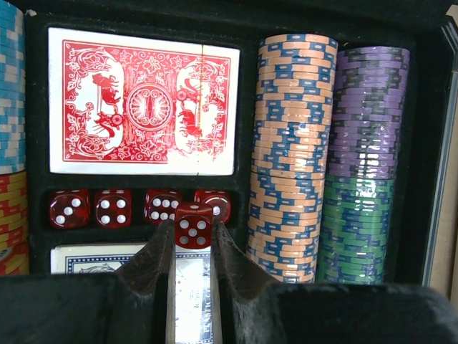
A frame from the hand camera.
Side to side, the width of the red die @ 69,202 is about 0.7in.
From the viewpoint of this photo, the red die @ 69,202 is 5.8in away.
